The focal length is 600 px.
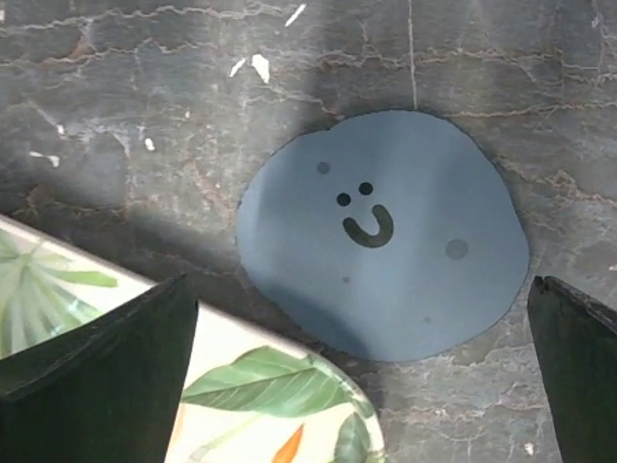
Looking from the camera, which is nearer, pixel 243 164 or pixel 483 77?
pixel 483 77

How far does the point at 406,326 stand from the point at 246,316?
0.175 feet

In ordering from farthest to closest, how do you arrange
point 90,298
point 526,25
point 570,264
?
point 90,298
point 570,264
point 526,25

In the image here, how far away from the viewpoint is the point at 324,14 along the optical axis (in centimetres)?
16.1

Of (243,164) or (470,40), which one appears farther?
(243,164)

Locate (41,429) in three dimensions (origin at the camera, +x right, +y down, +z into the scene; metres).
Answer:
(-0.036, 0.027, 0.084)

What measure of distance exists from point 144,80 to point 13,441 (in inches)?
4.79

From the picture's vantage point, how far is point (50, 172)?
0.631 ft

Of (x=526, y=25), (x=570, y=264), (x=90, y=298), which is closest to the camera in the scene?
(x=526, y=25)

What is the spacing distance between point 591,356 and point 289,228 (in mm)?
103

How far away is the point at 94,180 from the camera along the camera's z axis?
191mm

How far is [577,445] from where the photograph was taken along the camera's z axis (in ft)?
0.373

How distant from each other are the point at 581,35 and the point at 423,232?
7.1cm

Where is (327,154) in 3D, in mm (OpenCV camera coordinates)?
(6, -23, 176)

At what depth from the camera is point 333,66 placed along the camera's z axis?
0.546 feet

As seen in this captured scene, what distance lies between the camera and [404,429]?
0.690 ft

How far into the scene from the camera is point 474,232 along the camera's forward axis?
17.8 cm

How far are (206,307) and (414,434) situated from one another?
0.285 feet

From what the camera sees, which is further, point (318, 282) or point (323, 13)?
point (318, 282)

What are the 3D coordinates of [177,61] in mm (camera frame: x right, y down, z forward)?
(-37, -49, 173)

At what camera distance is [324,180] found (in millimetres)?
179

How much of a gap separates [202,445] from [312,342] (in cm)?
5.9

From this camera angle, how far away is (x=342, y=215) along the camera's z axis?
7.19 inches
